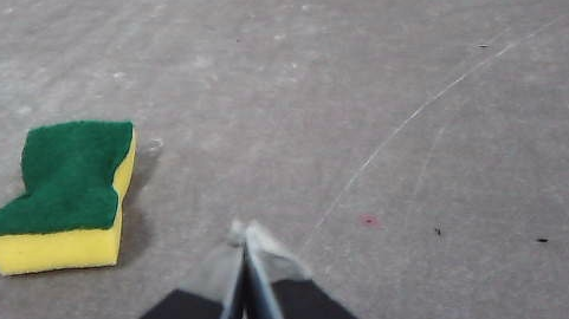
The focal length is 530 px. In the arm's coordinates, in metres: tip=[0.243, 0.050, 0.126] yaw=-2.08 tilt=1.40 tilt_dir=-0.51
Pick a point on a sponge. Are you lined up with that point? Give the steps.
Sponge: pixel (70, 195)
Going straight down, the gripper lands: below the picture
Offset right in the picture: about -0.095 m
Offset up in the picture: about 0.129 m
Picture right, in the arm's axes = (cos(yaw), sin(yaw)) = (cos(-2.08), sin(-2.08)) = (-0.487, -0.873)
Picture up, in the arm's axes = (-sin(yaw), cos(yaw)) = (0.873, -0.487)
Move = offset right * picture right + offset up * picture up = -0.095 * (-0.487, -0.873) + 0.129 * (0.873, -0.487) = (0.159, 0.020) m
Target = tip + move = (0.243, 0.050) + (0.159, 0.020) = (0.402, 0.070) m
Distance to move = sqrt(0.159^2 + 0.020^2) = 0.160 m
Lined up (within 0.02 m)? 0.160 >= 0.02, so no
